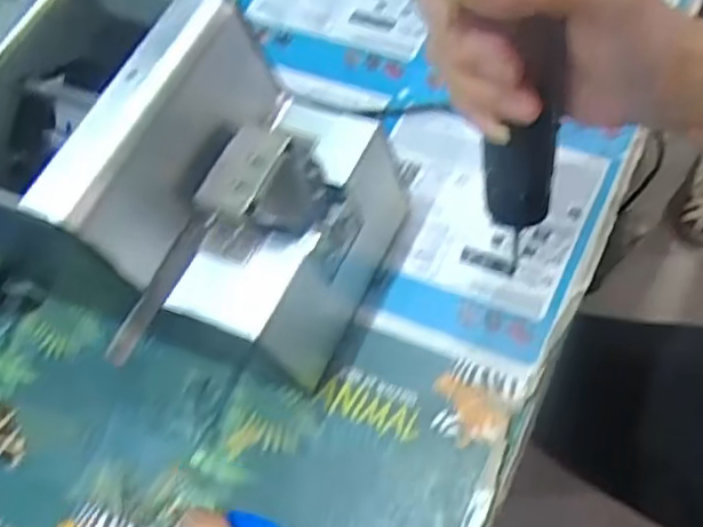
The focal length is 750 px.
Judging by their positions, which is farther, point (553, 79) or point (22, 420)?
point (22, 420)

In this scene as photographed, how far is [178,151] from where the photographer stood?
1.183 ft

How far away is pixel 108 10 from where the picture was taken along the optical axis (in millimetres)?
390

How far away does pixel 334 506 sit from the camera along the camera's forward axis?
36.8 cm

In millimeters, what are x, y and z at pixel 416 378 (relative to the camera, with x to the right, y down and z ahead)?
(36, 61, 389)

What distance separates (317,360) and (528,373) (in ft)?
0.375

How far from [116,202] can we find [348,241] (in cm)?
10.9

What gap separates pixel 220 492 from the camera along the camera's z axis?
389mm

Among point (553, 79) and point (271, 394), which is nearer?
point (553, 79)

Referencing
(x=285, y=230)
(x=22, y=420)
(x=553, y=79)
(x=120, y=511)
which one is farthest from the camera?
(x=22, y=420)

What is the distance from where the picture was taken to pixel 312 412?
393 mm

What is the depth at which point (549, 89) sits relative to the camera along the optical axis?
0.306 meters

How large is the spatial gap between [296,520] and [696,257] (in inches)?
39.56

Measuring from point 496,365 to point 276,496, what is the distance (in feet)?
0.417

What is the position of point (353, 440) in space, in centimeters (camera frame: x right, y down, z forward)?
(0.4, 8.9, 37.9)

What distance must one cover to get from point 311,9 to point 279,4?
0.084 feet

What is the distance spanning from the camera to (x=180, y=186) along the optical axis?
36.3cm

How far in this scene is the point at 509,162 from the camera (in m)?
0.336

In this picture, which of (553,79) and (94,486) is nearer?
(553,79)

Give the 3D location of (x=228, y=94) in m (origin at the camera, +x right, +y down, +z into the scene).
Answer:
(-0.054, -0.079, 0.372)

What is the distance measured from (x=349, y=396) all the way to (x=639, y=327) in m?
0.304

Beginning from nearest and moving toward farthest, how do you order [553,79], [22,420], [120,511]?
[553,79]
[120,511]
[22,420]

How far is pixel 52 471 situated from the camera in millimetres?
419
